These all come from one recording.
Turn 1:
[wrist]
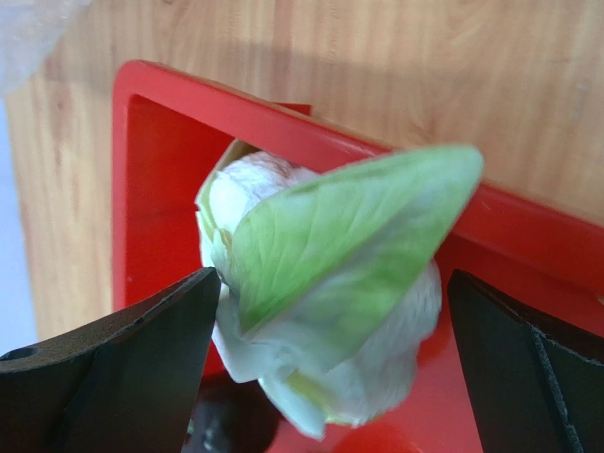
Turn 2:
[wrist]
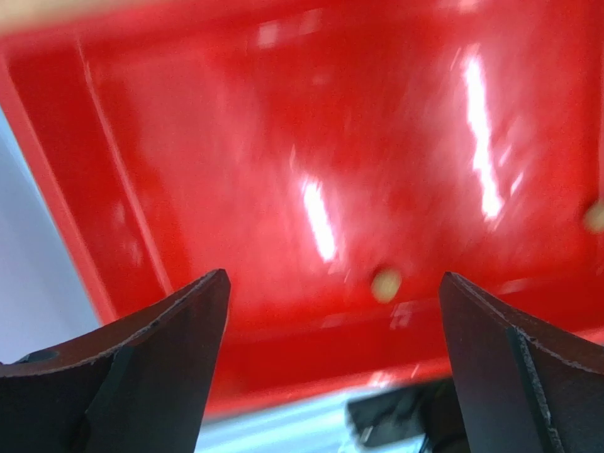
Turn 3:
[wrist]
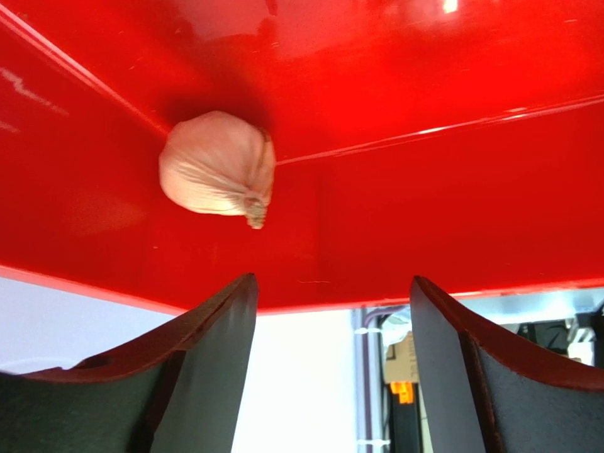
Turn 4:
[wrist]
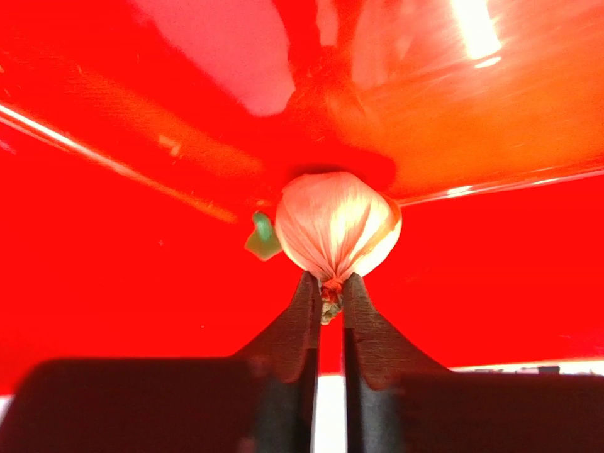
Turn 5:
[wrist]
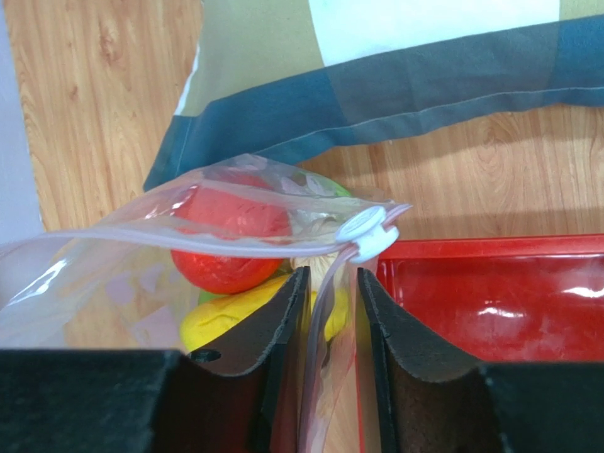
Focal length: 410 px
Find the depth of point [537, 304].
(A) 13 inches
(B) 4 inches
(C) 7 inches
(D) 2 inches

A

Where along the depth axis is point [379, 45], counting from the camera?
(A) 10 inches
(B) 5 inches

A

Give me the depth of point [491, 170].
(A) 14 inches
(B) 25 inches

A

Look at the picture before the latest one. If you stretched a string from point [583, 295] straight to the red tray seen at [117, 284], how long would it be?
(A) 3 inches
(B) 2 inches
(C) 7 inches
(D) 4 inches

C

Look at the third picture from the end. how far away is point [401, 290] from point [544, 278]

2 inches

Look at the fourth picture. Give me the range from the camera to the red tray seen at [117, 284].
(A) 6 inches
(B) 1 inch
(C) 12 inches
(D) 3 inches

A

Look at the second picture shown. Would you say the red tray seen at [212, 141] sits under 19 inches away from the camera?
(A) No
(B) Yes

B

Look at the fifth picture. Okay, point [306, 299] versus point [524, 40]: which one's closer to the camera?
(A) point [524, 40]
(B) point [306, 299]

B

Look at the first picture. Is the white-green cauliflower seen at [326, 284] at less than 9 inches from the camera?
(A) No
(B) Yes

B

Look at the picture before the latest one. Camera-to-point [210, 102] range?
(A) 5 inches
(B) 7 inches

A

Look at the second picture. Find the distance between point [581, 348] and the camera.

3 inches

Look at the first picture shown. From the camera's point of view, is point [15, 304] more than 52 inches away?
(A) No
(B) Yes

A

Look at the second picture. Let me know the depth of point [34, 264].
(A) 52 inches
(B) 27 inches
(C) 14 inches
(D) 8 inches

C

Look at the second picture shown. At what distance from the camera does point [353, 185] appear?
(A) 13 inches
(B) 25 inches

A

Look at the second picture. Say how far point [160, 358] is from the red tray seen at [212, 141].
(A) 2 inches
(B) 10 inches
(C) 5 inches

B

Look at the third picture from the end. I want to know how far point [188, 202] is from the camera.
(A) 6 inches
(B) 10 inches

A

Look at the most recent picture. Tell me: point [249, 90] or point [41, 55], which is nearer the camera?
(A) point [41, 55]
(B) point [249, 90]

B

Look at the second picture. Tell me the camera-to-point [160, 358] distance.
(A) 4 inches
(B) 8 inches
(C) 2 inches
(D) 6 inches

A

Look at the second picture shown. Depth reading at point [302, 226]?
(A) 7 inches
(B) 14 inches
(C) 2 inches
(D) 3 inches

B

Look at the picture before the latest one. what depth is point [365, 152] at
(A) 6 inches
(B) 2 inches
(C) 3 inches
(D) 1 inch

A

